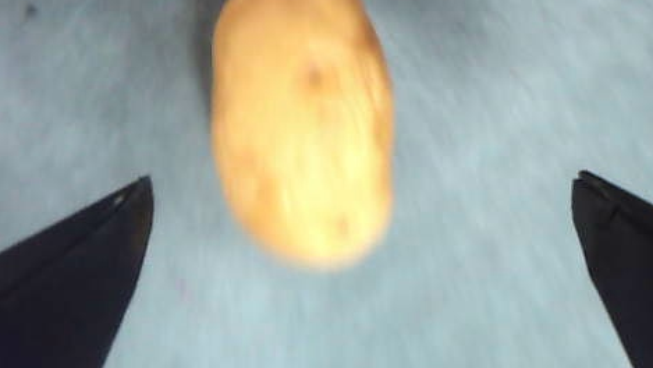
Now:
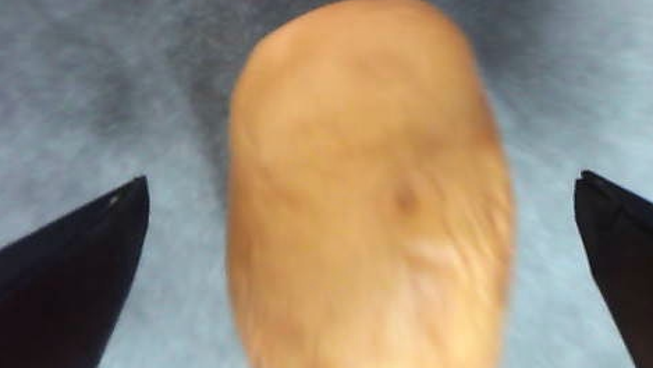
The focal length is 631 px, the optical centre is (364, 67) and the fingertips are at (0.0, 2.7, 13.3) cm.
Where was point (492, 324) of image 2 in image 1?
[371, 156]
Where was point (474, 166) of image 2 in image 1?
[357, 59]
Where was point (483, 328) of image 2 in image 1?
[366, 157]
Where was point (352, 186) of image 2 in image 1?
[281, 68]
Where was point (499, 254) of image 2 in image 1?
[374, 112]
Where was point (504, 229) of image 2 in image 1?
[378, 99]
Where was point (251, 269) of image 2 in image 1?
[224, 122]
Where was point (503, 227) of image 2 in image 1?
[376, 97]
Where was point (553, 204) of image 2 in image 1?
[438, 119]
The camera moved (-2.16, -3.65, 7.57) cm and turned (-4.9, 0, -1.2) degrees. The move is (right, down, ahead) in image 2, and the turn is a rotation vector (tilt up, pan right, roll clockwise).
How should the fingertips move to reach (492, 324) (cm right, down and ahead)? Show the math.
Match in image 1: (371, 156)
Lens distortion: small
With the camera's turn undone = (371, 156) rotated by (4.9, 0, 1.2) degrees = (370, 102)
Shift in y = 102 - 324 = -222 px
Pixels from centre = 102 - 67 = 35 px
Depth = (focal length × move down - pixels from centre × move ahead) / shift = (631 × (-3.65) - 35 × 7.57) / (-222) = (-2303.15 - 264.95) / (-222) = -2568.1 / (-222) = 11.6 cm
Right of the camera = (x - centre x) × depth / focal length = (492 - 364) × 11.6 / 631 = 2.4 cm
Down from the camera = (y - centre y) × depth / focal length = (324 - 67) × 11.6 / 631 = 4.7 cm
Offset = (right, down, depth) - fingertips = (2.4, 4.7, 11.6) - (0.0, 2.7, 13.3) = (2.4, 2.0, -1.7) cm
Between the fingers? maybe
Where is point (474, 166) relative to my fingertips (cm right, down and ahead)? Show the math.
Match in image 1: (357, 59)
Lens distortion: small
With the camera's turn undone = (357, 59) rotated by (4.9, 0, 1.2) degrees = (358, 5)
Shift in y = 5 - 166 = -161 px
Pixels from centre = 5 - 67 = -62 px
Depth = (focal length × move down - pixels from centre × move ahead) / shift = (631 × (-3.65) - (-62) × 7.57) / (-161) = (-2303.15 - (-469.34)) / (-161) = -1833.81 / (-161) = 11.4 cm
Right of the camera = (x - centre x) × depth / focal length = (474 - 364) × 11.4 / 631 = 2.0 cm
Down from the camera = (y - centre y) × depth / focal length = (166 - 67) × 11.4 / 631 = 1.8 cm
Offset = (right, down, depth) - fingertips = (2.0, 1.8, 11.4) - (0.0, 2.7, 13.3) = (2.0, -0.9, -1.9) cm
Between the fingers? maybe
